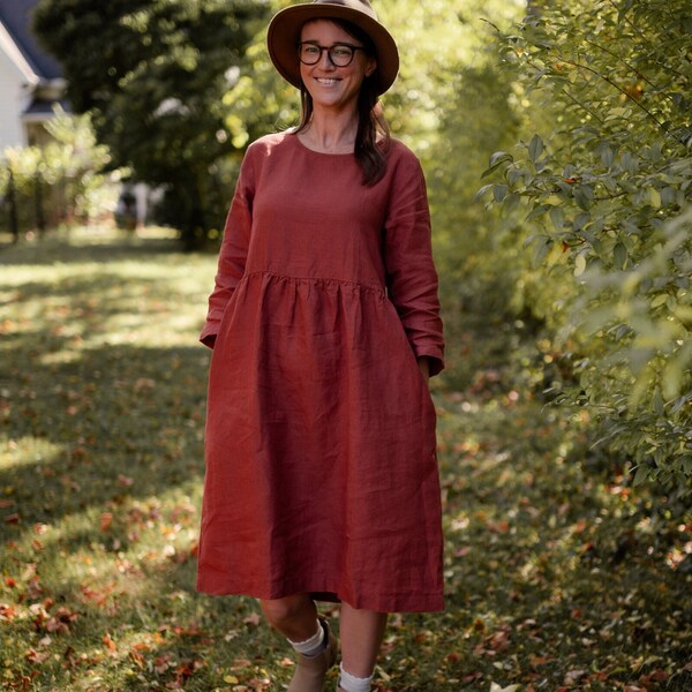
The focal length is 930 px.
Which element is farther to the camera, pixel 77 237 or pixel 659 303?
pixel 77 237

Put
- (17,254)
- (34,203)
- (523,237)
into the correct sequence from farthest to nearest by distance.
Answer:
(34,203), (17,254), (523,237)

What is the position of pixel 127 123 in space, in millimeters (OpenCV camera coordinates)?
(-3978, -4041, 16891)

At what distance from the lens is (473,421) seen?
6824 millimetres

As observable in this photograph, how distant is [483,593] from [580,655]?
69 cm

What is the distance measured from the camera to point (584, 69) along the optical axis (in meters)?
2.69

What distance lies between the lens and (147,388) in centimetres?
719

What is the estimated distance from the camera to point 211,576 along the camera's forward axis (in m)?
2.70

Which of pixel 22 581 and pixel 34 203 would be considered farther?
pixel 34 203

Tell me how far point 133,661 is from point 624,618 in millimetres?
1839

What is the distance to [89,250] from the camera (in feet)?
52.4

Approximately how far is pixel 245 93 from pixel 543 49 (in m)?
5.16

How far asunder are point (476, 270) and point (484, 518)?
435 cm

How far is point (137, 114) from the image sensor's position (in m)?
16.8

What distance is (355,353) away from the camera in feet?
8.28

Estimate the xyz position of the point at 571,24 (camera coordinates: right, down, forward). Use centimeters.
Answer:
(62, -89, 257)

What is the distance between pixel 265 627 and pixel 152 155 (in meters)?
14.7

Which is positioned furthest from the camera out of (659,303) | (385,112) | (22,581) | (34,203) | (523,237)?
(34,203)

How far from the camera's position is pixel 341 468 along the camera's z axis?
2.63 metres

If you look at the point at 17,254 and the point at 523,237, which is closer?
the point at 523,237

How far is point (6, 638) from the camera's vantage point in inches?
131

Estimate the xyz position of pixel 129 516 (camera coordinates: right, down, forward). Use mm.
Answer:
(-1090, 858, 4680)

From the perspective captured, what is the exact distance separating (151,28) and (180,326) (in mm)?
9645
